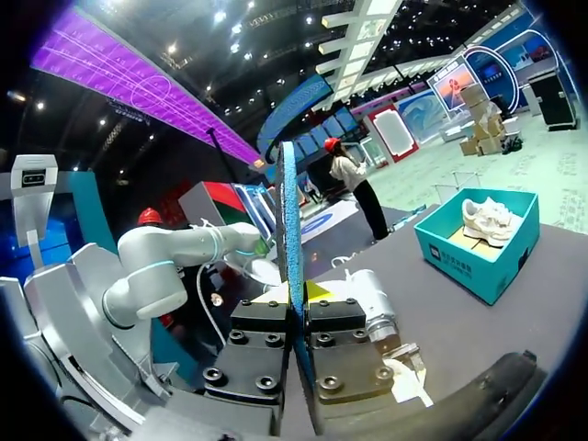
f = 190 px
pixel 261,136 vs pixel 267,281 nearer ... Pixel 267,281
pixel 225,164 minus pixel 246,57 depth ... 9ft
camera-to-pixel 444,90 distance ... 15ft
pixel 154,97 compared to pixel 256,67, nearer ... Pixel 154,97
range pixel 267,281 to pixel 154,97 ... 22ft
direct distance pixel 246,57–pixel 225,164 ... 14ft
